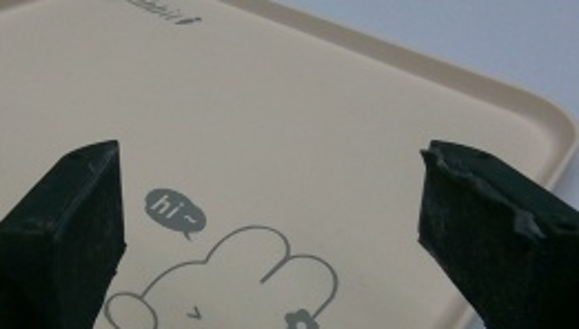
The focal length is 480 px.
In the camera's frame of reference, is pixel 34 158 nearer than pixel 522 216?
No

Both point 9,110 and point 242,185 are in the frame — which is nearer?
point 242,185

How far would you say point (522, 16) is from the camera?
15.22 inches

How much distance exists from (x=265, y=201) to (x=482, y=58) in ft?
0.656

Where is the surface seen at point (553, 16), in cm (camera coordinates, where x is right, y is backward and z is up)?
(20.1, -38.9, 11.4)

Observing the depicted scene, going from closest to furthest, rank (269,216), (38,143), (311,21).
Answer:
(269,216)
(38,143)
(311,21)

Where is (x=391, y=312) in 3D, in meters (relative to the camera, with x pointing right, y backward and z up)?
(0.035, -0.175, -0.051)

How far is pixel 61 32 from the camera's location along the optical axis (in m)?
0.327

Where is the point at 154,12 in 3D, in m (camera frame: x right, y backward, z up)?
(-0.105, -0.361, 0.118)

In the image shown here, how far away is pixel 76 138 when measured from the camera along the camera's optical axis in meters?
0.236

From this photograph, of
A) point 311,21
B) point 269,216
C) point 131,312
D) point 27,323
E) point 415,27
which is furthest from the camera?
point 415,27

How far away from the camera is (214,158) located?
23.1 centimetres

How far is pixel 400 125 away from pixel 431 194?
0.157m

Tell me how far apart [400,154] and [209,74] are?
124mm

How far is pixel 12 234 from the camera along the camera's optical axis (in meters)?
0.066

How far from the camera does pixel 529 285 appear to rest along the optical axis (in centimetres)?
8.0

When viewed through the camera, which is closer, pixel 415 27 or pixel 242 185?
pixel 242 185

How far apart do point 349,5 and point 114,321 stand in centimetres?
31.1

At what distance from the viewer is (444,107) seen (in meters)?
0.277

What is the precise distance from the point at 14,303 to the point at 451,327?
0.138 meters

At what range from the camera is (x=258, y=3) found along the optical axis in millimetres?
355

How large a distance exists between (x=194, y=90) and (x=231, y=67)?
0.034m

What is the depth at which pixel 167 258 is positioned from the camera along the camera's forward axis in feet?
0.604
